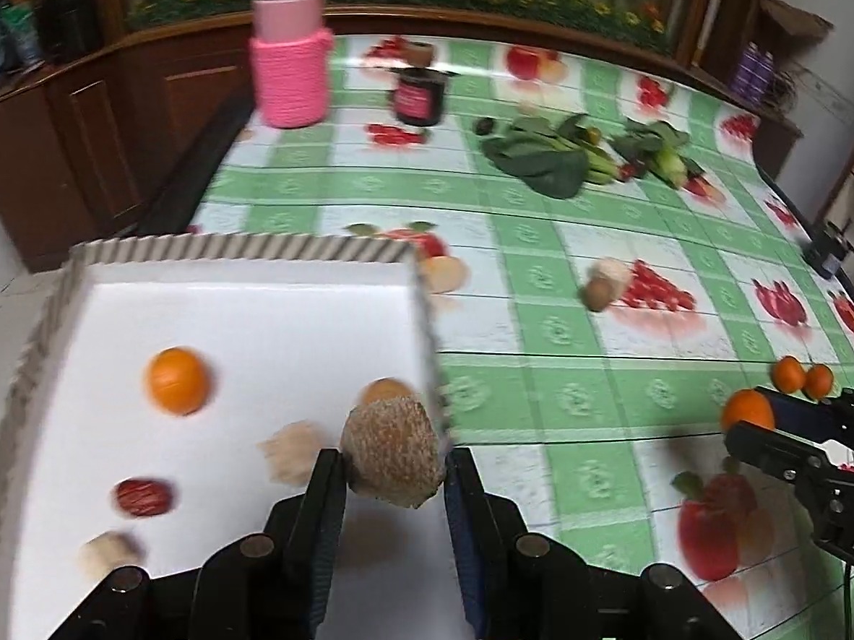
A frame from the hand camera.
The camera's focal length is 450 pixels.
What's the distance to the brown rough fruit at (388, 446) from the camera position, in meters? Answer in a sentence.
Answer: The camera is separated from the brown rough fruit at (388, 446) by 0.113 meters.
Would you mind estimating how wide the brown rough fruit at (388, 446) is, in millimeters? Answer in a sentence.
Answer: The physical width of the brown rough fruit at (388, 446) comes out to 24 millimeters.
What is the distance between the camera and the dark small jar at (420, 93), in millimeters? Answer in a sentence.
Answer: The dark small jar at (420, 93) sits 412 millimeters from the camera.
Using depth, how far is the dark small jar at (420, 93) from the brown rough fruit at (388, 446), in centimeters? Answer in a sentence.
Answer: The real-world distance between the dark small jar at (420, 93) and the brown rough fruit at (388, 446) is approximately 41.9 centimeters.
